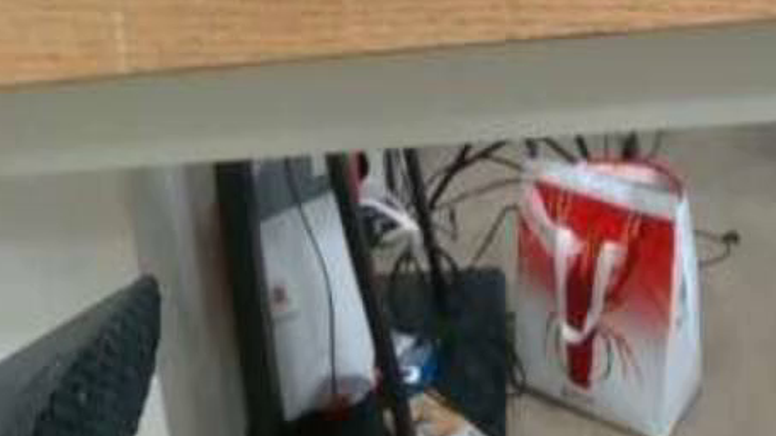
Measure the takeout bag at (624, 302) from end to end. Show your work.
Real size ≈ 32.7 cm
Opposite edges: (516, 302), (698, 302)
Size in the image = 698 - 516 = 182 px
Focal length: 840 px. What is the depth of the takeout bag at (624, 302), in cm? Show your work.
Depth = focal length * real size / size in the image = 840 * 32.7 / 182 = 150.9 cm
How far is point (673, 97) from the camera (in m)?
0.242
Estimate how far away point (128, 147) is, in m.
0.258
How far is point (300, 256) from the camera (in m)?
1.302
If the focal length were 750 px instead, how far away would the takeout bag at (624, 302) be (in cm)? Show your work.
Depth = focal length * real size / size in the image = 750 * 32.7 / 182 = 134.8 cm
